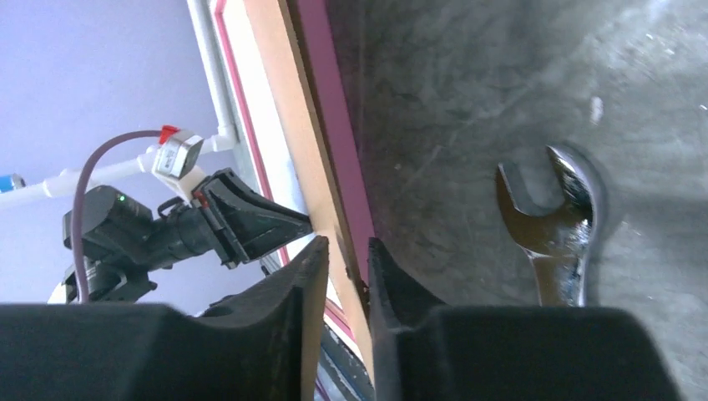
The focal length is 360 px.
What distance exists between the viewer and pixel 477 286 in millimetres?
200

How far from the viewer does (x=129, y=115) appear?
0.783 metres

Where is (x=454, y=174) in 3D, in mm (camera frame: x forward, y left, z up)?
(191, -50, 13)

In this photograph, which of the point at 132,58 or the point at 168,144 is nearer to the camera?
the point at 168,144

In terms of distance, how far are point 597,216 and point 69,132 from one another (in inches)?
36.58

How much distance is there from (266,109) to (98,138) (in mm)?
520

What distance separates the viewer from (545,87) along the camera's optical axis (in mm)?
133

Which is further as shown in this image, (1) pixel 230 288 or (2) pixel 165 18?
(1) pixel 230 288

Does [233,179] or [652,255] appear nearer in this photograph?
[652,255]

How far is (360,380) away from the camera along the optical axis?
46.2 centimetres

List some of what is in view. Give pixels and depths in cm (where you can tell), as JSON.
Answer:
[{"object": "purple cable", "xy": [83, 180]}, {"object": "tiny green light", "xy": [120, 197], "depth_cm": 36.8}]

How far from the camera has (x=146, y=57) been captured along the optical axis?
78.3cm

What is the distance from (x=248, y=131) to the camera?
0.560 m

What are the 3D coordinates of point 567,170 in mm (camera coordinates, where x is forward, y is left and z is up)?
(127, -73, 10)

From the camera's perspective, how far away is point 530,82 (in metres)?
0.138

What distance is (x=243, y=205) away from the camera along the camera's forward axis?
1.294 ft

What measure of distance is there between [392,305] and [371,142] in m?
0.192

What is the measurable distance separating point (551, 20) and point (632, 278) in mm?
94
